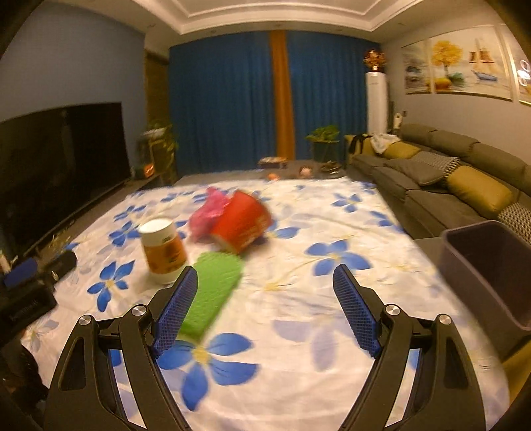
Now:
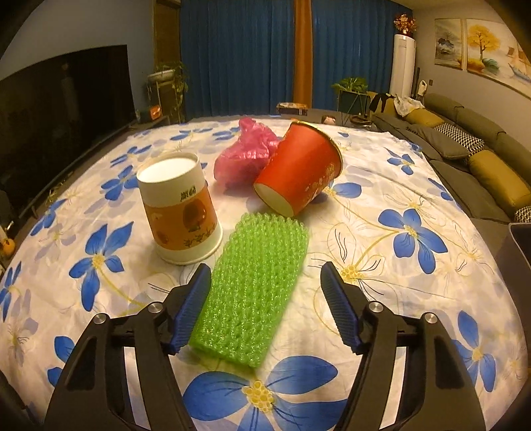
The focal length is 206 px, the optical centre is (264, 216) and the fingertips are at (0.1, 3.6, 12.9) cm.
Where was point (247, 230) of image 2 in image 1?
[202, 262]
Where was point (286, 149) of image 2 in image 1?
[229, 209]
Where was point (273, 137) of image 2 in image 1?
[227, 201]
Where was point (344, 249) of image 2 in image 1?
[272, 272]
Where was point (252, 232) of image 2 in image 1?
[206, 262]
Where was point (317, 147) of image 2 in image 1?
[248, 207]
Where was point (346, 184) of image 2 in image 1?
[287, 228]
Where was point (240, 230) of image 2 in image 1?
[198, 262]
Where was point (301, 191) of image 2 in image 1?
[237, 236]
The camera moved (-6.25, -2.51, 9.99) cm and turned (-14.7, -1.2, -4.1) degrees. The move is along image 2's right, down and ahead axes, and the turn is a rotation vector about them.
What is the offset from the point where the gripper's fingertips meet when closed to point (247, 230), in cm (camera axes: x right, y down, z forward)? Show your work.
In image 1: (202, 262)
Lens distortion: too large to triangulate
Depth ≈ 16.2 cm
Right of the camera = (x - centre x) × depth / focal length = (247 - 264) × 16.2 / 206 = -1.3 cm
Down from the camera = (y - centre y) × depth / focal length = (230 - 216) × 16.2 / 206 = 1.1 cm
From the fingertips = (right, down, depth) - fingertips = (-1.3, 1.1, 16.2) - (0.1, 3.6, 12.9) = (-1.4, -2.5, 3.3) cm
Between the fingers? no
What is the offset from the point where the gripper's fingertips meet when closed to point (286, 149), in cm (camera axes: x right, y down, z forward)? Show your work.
In image 1: (229, 209)
Lens distortion: small
Corrected for the turn = (229, 209) rotated by (14.7, 1.2, 4.1) degrees = (235, 152)
Shift in x = 235 - 286 = -51 px
Pixels from centre = 235 - 264 = -29 px
Depth = (focal length × move right - pixels from centre × move ahead) / shift = (206 × (-6.25) - (-29) × 9.99) / (-51) = (-1287.5 - (-289.71)) / (-51) = -997.79 / (-51) = 19.6 cm
Right of the camera ≈ 2.2 cm
Down from the camera ≈ -6.7 cm
From the fingertips = (right, down, depth) - fingertips = (2.2, -6.7, 19.6) - (0.1, 3.6, 12.9) = (2.1, -10.3, 6.7) cm
Between the fingers? no
